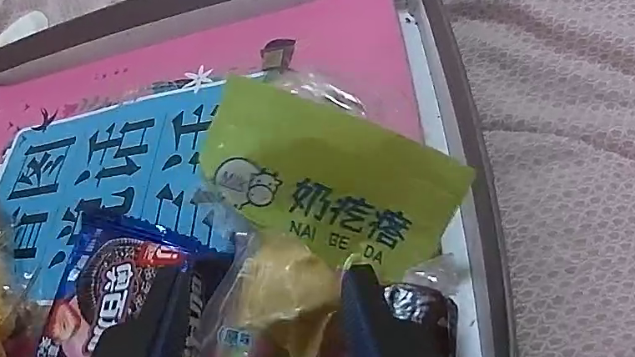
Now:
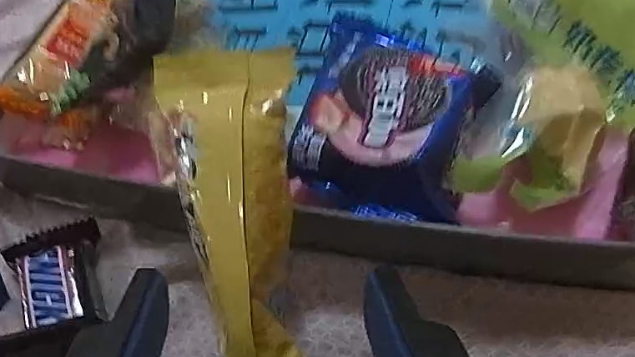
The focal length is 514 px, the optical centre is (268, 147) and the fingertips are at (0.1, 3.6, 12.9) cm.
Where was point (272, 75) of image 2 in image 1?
out of view
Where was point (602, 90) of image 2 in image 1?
[351, 243]
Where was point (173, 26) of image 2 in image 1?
out of view
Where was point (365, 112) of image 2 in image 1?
[93, 316]
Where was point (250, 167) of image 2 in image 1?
out of view
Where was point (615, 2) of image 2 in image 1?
[349, 144]
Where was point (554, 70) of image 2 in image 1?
[273, 255]
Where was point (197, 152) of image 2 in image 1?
out of view
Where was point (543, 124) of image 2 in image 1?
[258, 331]
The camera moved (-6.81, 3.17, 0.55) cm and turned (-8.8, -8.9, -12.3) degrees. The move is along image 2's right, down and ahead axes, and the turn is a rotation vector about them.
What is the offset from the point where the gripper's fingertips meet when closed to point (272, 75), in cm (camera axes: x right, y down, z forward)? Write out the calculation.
Same point in image 1: out of view, so can't triangulate
Depth by eye ≈ 13.2 cm
Right of the camera = (x - centre x) * depth / focal length = (272 - 268) * 13.2 / 514 = 0.1 cm
Down from the camera = (y - centre y) * depth / focal length = (75 - 147) * 13.2 / 514 = -1.8 cm
Offset = (right, down, depth) - fingertips = (0.1, -1.8, 13.2) - (0.1, 3.6, 12.9) = (0.0, -5.4, 0.3) cm
Would closing now pinch that exact spot? no
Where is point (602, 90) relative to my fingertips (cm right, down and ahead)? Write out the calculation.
Same point in image 1: (351, 243)
Lens distortion: too large to triangulate
Depth by eye ≈ 14.6 cm
Right of the camera ≈ 11.3 cm
Down from the camera ≈ -1.9 cm
Offset = (right, down, depth) - fingertips = (11.3, -1.9, 14.6) - (0.1, 3.6, 12.9) = (11.2, -5.5, 1.7) cm
Would closing now pinch that exact spot? no
